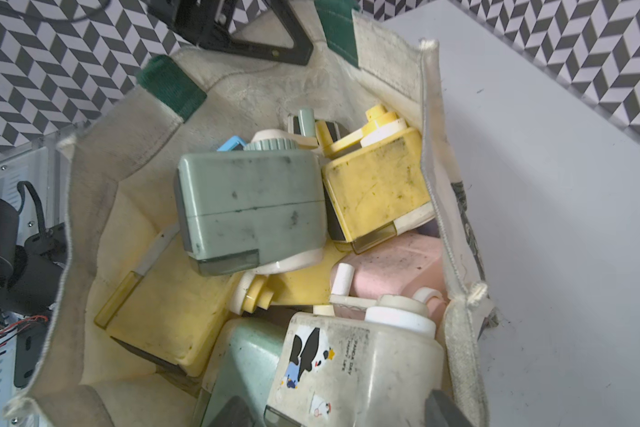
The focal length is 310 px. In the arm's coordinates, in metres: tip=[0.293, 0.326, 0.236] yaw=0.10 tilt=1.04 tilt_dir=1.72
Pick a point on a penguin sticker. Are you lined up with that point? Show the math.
Penguin sticker: at (304, 356)
Spot straight below the gripper: (321, 419)
Error right in the image ~ -0.008 m
Error up in the image ~ 0.026 m
Image right, in the arm's axes = (cos(yaw), sin(yaw)) = (cos(0.10), sin(0.10)) = (0.995, 0.100)
Image up, in the arm's axes = (-sin(yaw), cos(yaw)) = (-0.100, 0.995)
Move = error right * image right + error up * image up = -0.008 * (0.995, 0.100) + 0.026 * (-0.100, 0.995) = (-0.011, 0.025) m
New position = tip + move = (0.293, 0.326) + (-0.011, 0.025) = (0.282, 0.351) m
Distance to move = sqrt((-0.011)**2 + 0.025**2) = 0.027 m
Lined up (within 0.02 m)? 0.027 >= 0.02, so no
